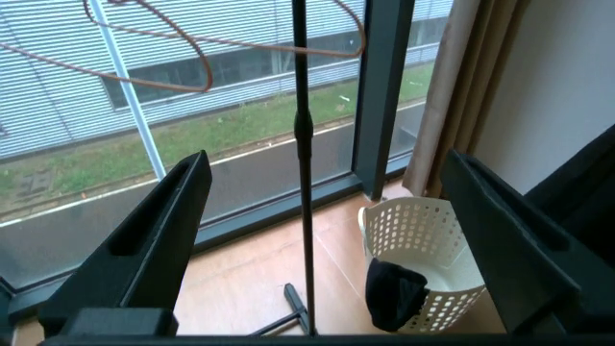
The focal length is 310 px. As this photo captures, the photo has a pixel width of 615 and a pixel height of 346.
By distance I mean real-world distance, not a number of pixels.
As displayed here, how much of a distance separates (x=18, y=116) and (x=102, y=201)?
1.137 ft

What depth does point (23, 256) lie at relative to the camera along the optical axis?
1034 mm

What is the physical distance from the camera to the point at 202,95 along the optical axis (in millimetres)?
1032

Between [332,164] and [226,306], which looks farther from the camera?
[332,164]

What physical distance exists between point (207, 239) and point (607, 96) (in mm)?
1461

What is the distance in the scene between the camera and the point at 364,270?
121.6cm

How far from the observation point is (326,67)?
1177 mm

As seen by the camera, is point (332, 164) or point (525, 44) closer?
point (525, 44)

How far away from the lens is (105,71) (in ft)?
2.832

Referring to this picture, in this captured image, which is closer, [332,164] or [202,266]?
[202,266]

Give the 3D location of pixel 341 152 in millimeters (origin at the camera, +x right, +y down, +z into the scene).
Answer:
(176, -87, 1475)

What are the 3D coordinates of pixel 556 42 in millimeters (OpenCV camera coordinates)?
(853, -430, 1045)

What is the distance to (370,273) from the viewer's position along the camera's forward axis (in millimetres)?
856

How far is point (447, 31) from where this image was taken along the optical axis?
1077mm

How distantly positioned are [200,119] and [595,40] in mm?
1274

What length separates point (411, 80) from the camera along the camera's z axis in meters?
1.342

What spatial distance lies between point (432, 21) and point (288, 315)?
121.7 centimetres

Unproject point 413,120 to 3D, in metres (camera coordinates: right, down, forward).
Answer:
(0.527, -0.241, 1.505)

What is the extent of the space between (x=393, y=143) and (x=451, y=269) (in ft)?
2.123

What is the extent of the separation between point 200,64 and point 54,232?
0.742 m

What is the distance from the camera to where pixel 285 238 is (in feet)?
4.368
